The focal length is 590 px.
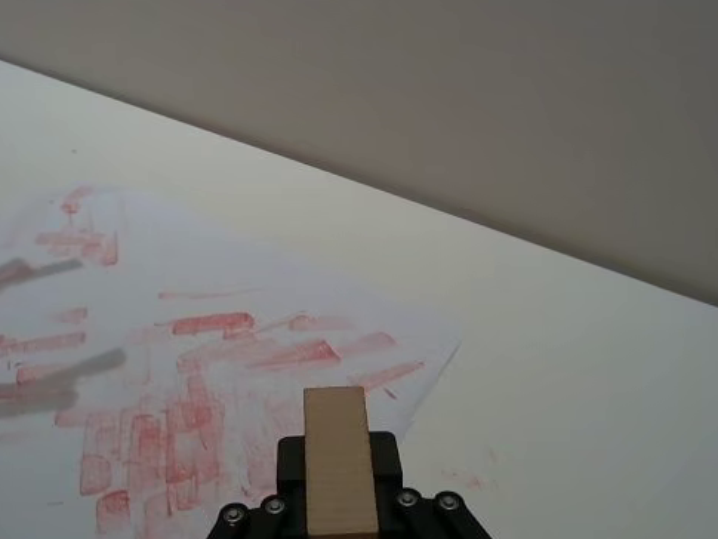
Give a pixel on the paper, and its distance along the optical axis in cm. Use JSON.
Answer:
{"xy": [169, 376], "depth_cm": 26.9}

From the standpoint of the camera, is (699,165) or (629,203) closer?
(699,165)

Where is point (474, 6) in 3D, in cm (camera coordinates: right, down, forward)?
(6.2, -14.2, 32.8)

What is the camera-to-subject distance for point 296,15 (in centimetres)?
38.5

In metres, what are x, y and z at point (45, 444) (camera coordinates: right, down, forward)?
(-0.132, 0.074, 0.233)

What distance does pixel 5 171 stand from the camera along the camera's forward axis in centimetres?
40.8

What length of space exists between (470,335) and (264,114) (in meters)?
0.240

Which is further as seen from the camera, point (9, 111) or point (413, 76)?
point (9, 111)

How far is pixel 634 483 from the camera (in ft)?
0.812

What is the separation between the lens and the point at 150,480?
0.739ft

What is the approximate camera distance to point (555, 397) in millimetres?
280

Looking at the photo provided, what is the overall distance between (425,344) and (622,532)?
119 millimetres

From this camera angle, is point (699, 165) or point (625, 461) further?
point (699, 165)

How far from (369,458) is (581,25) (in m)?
0.257

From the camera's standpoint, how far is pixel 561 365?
0.297m

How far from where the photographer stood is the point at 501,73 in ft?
1.113

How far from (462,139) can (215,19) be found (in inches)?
7.86

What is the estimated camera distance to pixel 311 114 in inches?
16.58

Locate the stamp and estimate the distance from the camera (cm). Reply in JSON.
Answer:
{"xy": [336, 477], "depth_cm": 14.4}
